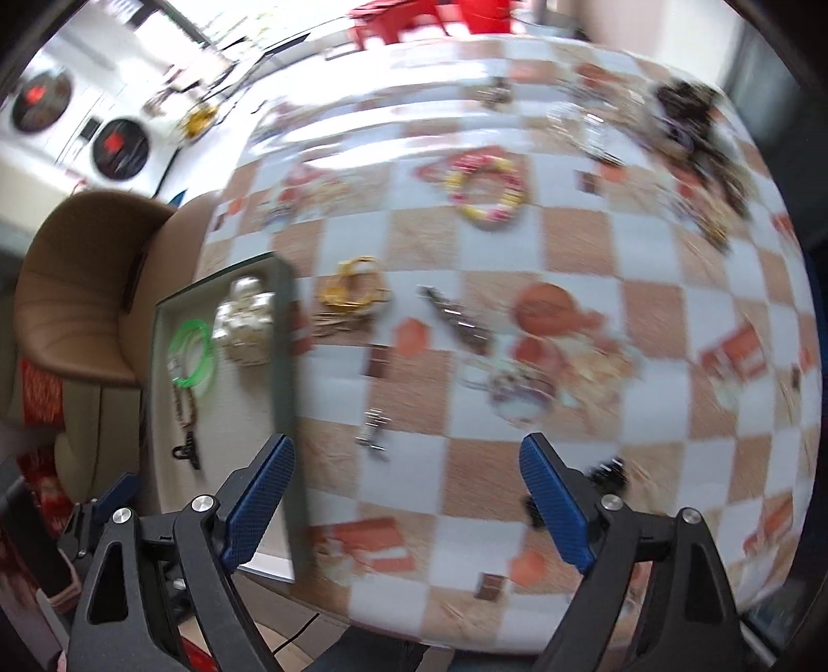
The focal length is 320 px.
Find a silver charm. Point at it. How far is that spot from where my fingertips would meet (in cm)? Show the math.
Where the fingertips would meet: at (408, 441), depth ≈ 12.9 cm
Silver charm: at (375, 421), depth ≈ 24.3 cm
Ahead = object depth − fingertip depth = 24.3 − 12.9 = 11.4 cm
Right of the fingertips ≈ -2.5 cm
Down from the fingertips ≈ 1.6 cm
Distance = √(ahead² + right² + down²) = √(11.4² + (-2.5)² + 1.6²) = 11.8 cm
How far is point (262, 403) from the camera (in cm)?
27.0
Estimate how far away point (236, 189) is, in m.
0.346
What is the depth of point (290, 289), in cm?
27.8
